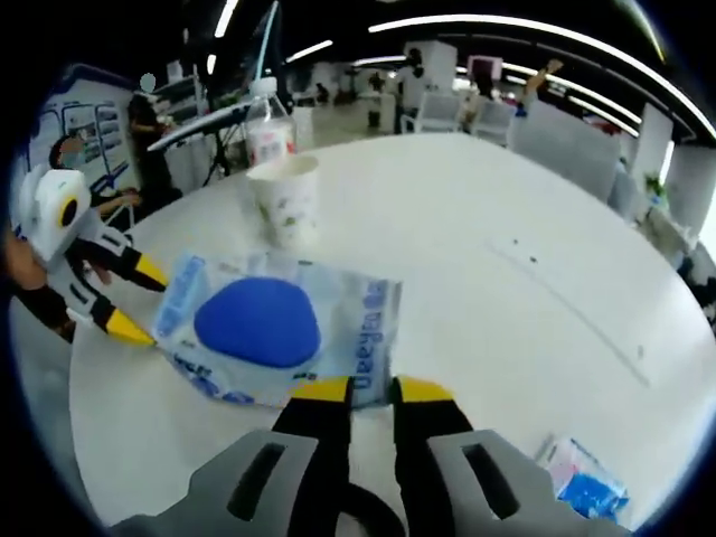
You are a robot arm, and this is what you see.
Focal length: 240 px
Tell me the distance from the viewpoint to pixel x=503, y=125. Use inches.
about 75.7 in
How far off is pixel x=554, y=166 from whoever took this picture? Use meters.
about 0.666 m
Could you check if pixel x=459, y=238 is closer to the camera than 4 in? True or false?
false
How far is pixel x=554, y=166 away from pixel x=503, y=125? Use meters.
about 1.871 m
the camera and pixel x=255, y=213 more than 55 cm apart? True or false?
false
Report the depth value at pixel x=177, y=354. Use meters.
about 0.137 m
